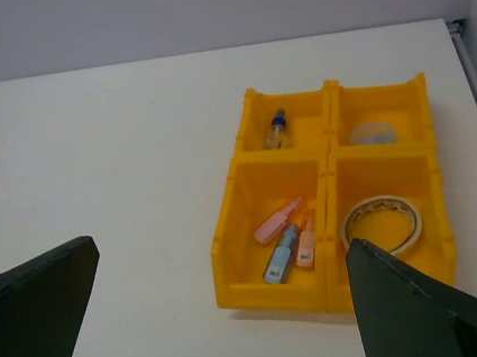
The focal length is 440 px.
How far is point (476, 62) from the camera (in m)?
0.739
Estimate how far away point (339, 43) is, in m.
0.795
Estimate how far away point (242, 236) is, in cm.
55.0
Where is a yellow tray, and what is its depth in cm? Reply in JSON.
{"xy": [272, 295], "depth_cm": 46.9}
